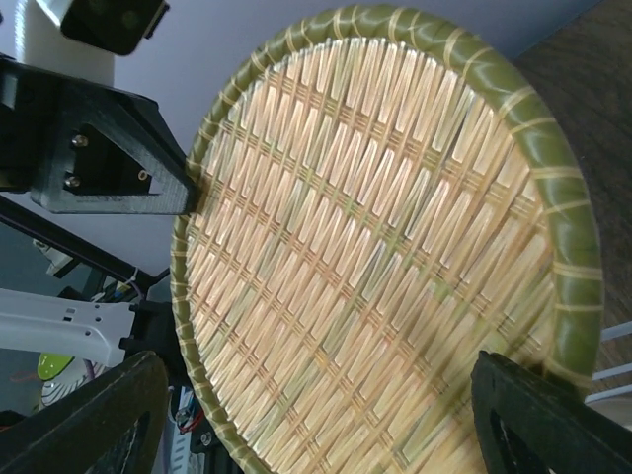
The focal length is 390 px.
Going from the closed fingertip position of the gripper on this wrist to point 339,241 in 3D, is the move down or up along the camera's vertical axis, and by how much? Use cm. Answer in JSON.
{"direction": "up", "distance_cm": 3.3}

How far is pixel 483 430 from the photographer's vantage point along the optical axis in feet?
0.29

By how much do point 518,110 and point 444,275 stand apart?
0.151 feet

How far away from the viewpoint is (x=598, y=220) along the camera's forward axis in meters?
0.34

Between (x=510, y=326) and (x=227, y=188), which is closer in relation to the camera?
(x=510, y=326)

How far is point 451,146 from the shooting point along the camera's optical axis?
0.10 metres

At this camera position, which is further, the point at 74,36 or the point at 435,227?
the point at 74,36

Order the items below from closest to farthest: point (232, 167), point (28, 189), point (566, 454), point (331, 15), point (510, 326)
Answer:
point (566, 454)
point (510, 326)
point (331, 15)
point (232, 167)
point (28, 189)

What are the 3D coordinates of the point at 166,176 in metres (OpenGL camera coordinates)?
(-0.070, 0.029, -0.183)

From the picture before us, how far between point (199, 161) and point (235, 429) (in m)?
0.12

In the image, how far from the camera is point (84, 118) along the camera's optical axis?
182mm

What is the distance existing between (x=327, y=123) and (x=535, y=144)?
0.233ft

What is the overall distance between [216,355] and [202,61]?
1.631 feet

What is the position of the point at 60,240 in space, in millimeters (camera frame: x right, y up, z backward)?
(-451, -6, -679)

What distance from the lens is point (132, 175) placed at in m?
0.22

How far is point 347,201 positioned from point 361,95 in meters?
0.04

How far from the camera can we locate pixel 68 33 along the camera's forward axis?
0.18 m

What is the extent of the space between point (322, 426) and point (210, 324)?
77mm

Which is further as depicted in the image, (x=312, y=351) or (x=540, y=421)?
(x=312, y=351)

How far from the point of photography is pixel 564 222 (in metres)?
0.08

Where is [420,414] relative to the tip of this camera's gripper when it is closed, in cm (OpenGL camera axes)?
(2.9, -1.7, -1.6)

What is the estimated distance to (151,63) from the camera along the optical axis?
1.791 ft

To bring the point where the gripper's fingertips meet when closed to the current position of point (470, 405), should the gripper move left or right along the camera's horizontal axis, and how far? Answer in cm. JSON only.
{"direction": "right", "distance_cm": 4.0}

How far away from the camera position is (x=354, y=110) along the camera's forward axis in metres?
0.13

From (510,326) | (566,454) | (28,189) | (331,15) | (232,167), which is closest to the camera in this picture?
(566,454)

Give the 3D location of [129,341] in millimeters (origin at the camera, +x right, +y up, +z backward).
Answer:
(-209, -118, -433)

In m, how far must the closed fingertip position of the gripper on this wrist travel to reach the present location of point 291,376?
0.06
